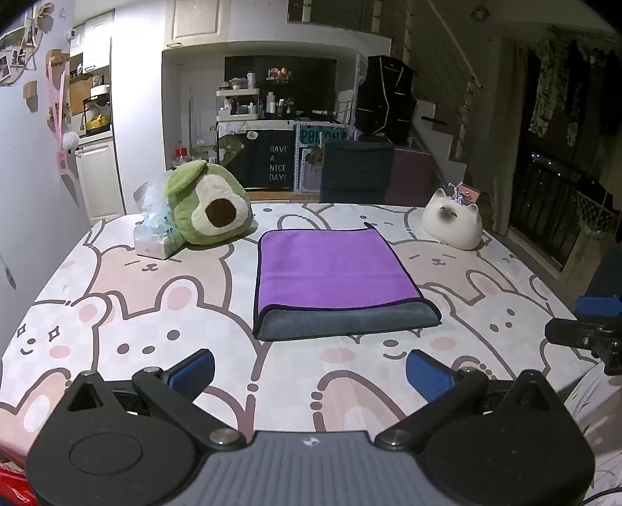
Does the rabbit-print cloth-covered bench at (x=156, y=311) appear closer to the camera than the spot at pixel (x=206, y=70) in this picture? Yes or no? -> Yes.
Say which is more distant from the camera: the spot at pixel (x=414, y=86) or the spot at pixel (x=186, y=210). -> The spot at pixel (x=414, y=86).
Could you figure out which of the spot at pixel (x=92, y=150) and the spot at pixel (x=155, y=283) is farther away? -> The spot at pixel (x=92, y=150).
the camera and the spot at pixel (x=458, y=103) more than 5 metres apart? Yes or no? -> No.
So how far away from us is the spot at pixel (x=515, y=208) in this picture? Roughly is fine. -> Approximately 2.5 metres.
